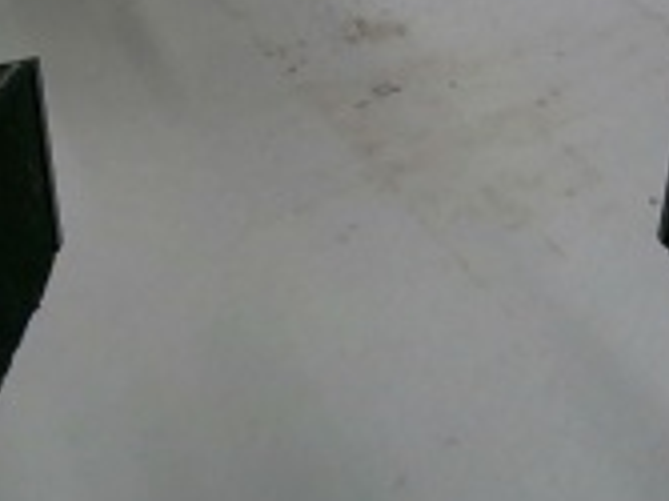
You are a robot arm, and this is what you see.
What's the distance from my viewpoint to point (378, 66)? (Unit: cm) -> about 27.3 cm
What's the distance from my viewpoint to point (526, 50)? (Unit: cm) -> about 27.7 cm
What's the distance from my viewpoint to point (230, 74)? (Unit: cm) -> about 27.0 cm
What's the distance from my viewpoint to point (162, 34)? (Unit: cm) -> about 28.4 cm
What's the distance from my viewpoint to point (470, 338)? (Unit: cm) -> about 20.8 cm
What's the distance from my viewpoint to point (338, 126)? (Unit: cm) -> about 25.4 cm
